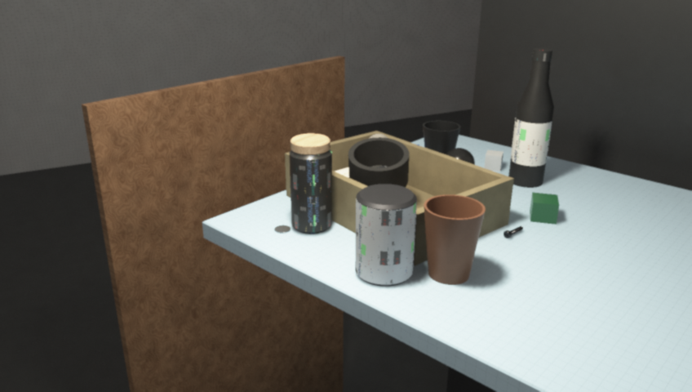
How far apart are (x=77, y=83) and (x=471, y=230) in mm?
3521

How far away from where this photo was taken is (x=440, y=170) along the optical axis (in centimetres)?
97.3

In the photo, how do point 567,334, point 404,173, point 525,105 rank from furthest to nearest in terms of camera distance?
point 525,105, point 404,173, point 567,334

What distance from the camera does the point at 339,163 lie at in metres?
1.040

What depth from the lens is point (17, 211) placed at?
124.46 inches

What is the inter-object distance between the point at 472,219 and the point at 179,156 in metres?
0.712

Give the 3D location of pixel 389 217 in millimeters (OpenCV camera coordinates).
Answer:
(51, 25, 702)

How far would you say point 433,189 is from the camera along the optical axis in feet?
3.266

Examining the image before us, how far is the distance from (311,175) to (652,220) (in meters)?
0.531

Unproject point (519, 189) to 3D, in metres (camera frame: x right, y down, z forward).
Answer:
(0.299, -0.012, 1.037)

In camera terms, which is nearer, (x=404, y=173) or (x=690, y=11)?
(x=404, y=173)

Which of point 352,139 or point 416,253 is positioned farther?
point 352,139

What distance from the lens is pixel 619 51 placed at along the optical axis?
1.183 metres

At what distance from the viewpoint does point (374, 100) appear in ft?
15.313

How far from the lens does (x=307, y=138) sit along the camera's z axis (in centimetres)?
84.4

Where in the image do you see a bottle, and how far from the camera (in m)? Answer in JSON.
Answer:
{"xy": [533, 124], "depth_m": 0.999}

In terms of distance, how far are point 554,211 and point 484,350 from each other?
1.147ft

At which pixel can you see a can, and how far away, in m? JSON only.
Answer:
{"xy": [385, 234], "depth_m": 0.711}

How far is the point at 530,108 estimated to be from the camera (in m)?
0.992
